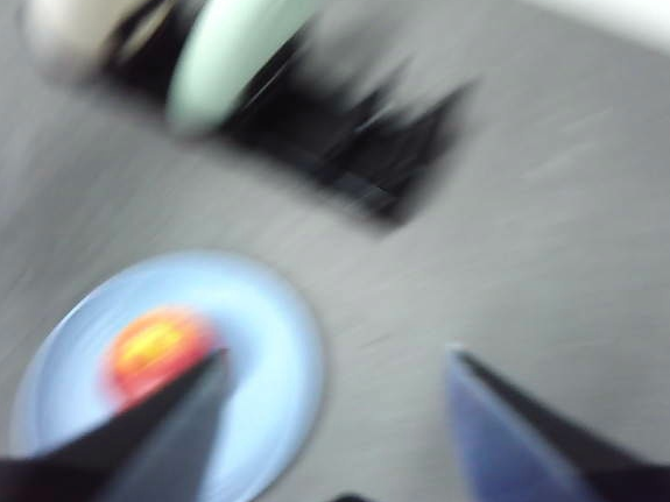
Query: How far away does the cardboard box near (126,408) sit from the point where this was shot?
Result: There isn't a cardboard box in this view.
